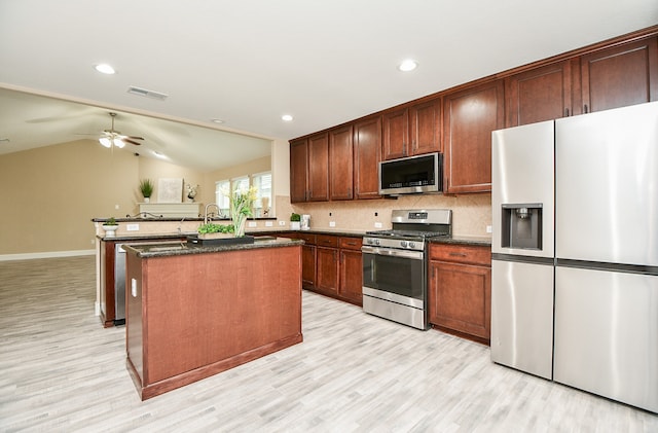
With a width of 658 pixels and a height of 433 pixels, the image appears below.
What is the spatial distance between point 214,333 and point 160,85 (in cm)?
253

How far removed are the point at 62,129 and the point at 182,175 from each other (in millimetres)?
3484

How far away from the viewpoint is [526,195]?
7.40 feet

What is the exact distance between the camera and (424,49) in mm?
2410

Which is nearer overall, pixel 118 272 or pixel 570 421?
pixel 570 421

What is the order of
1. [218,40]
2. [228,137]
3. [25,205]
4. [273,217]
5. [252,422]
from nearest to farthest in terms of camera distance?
1. [252,422]
2. [218,40]
3. [273,217]
4. [228,137]
5. [25,205]

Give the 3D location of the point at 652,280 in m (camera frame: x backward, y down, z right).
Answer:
(-1.79, 0.38, 1.92)

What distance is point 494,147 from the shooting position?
2.44 metres

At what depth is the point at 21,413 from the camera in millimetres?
1785

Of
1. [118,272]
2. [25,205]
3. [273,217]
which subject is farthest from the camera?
[25,205]

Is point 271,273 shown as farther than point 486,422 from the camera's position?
Yes

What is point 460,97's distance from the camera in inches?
122

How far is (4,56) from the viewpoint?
2.50 metres

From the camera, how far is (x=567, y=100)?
2.45 m

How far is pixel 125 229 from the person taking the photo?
3.67 m

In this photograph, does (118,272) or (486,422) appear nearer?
(486,422)

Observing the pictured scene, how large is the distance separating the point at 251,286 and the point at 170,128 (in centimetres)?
543

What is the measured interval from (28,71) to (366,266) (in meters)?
3.84

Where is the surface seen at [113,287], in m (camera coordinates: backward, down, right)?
(-3.21, 0.75, -2.29)

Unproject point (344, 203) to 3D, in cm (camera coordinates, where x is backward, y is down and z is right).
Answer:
(-486, -22, 26)

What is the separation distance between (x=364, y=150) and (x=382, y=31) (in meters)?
1.98

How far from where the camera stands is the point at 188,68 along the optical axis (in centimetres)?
273

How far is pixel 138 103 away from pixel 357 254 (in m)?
3.24
